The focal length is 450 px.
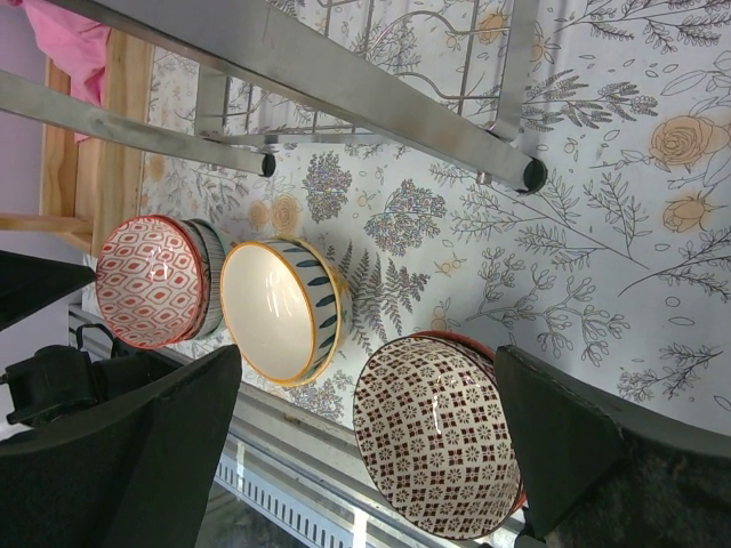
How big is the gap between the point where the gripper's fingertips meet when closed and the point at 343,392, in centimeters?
25.9

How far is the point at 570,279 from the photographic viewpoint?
276mm

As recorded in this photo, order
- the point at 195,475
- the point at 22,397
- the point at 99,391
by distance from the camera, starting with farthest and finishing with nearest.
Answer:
the point at 99,391 → the point at 22,397 → the point at 195,475

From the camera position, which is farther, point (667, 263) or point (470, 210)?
point (470, 210)

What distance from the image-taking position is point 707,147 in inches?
9.13

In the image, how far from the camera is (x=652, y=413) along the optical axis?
7.4 centimetres

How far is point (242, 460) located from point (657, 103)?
48.5cm

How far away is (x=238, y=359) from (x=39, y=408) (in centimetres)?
48.7

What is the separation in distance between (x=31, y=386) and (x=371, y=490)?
0.388m

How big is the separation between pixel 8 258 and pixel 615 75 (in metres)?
0.456

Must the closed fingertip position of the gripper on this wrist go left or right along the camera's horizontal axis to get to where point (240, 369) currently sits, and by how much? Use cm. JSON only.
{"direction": "left", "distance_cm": 3.5}

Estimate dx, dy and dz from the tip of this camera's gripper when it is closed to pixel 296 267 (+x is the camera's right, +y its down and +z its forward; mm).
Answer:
(-50, -27, 164)

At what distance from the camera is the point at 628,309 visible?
0.257m

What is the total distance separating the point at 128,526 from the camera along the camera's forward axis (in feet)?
0.233

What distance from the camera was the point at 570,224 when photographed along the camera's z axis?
10.82 inches

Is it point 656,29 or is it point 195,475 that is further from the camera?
point 656,29

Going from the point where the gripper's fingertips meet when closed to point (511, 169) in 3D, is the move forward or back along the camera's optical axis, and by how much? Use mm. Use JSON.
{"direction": "forward", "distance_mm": 108}

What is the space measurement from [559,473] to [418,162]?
0.287 meters

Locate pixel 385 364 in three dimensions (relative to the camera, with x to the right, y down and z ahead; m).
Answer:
(0.010, 0.055, 0.288)

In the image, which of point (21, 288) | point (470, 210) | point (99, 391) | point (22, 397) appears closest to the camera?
point (470, 210)

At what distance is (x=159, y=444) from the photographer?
0.078m

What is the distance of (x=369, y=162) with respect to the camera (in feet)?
1.213

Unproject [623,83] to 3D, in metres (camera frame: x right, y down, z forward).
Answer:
(0.146, -0.113, 0.254)

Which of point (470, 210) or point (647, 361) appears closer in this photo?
point (647, 361)

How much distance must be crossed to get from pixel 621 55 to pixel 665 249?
11.4 cm

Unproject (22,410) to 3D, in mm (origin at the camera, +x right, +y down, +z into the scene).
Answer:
(-370, 140, 470)

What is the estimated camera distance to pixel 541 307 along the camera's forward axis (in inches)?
11.31
